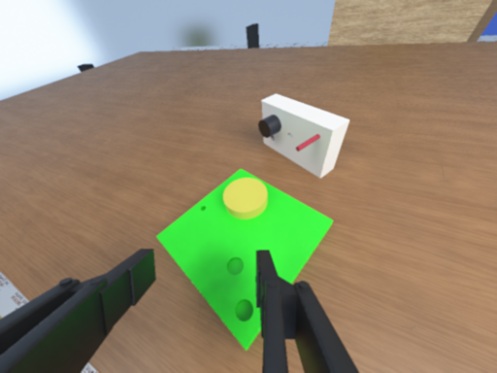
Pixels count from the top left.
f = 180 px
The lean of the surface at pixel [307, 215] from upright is 90°.
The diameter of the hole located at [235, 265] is 1.5 cm.
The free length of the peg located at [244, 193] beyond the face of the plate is 1.3 cm.
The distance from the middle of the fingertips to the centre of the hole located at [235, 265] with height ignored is 1.8 cm.
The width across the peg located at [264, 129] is 2.5 cm.
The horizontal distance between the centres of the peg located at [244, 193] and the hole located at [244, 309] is 10.4 cm.
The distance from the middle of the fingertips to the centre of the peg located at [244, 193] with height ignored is 8.5 cm.
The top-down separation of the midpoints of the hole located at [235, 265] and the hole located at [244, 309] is 3.3 cm.
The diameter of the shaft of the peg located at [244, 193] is 4.8 cm.
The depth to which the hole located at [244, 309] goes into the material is 0.7 cm.
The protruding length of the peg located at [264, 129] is 2.0 cm.
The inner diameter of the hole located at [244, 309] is 1.4 cm.
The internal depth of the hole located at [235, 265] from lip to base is 0.4 cm.
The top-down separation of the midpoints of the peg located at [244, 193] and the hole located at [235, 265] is 7.2 cm.
